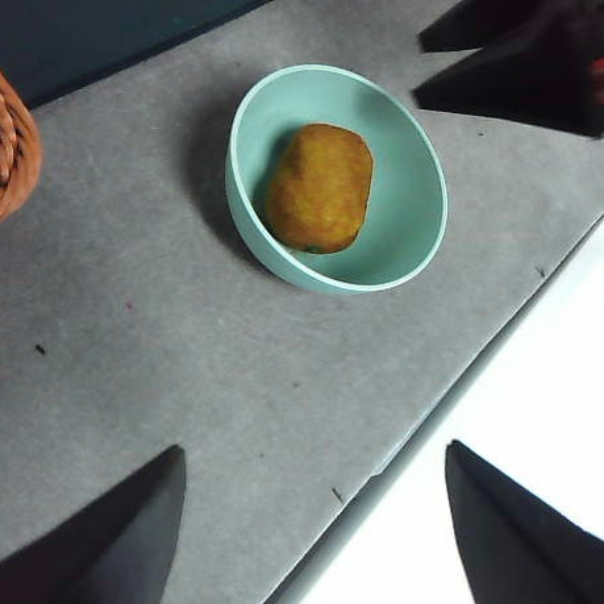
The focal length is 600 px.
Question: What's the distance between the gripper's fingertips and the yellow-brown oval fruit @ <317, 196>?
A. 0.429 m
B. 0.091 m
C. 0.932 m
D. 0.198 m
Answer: D.

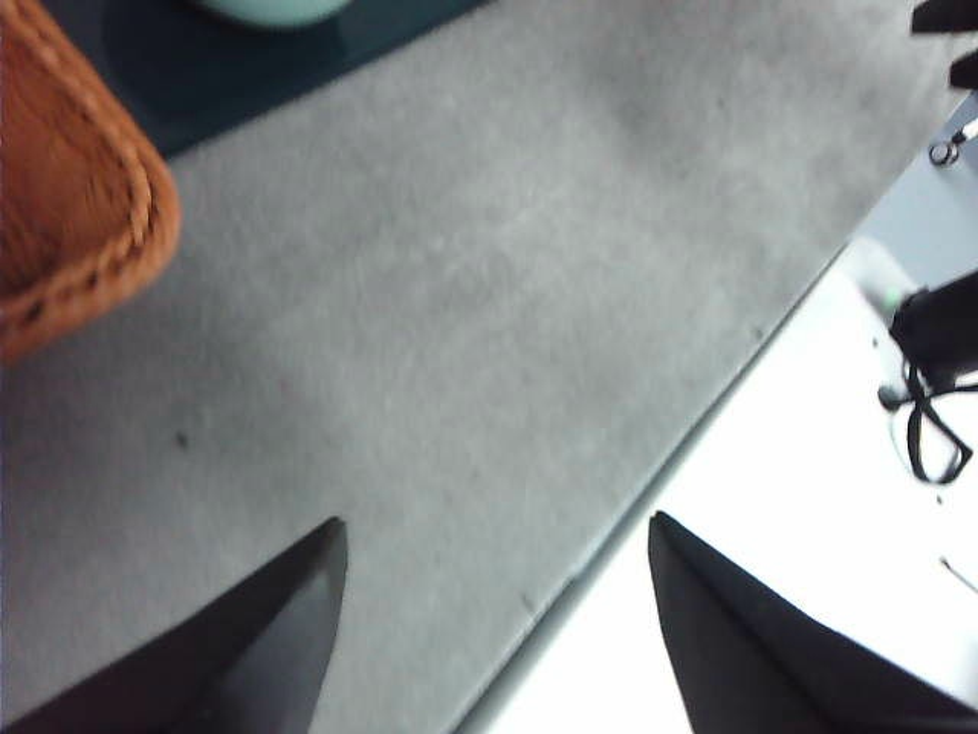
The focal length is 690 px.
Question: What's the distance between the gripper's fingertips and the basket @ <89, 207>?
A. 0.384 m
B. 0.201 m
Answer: B.

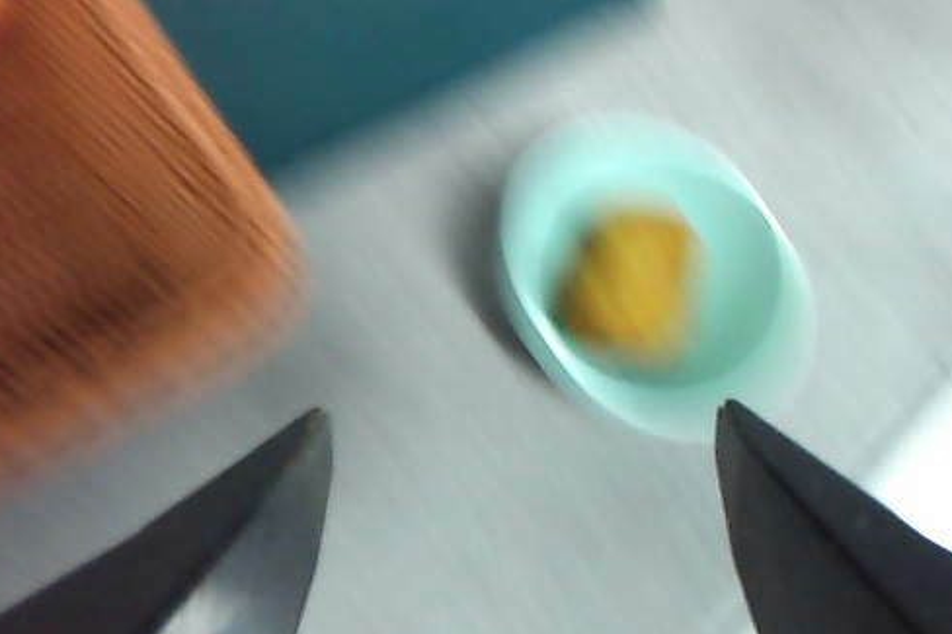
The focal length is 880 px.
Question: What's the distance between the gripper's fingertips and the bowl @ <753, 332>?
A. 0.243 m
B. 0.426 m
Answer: A.

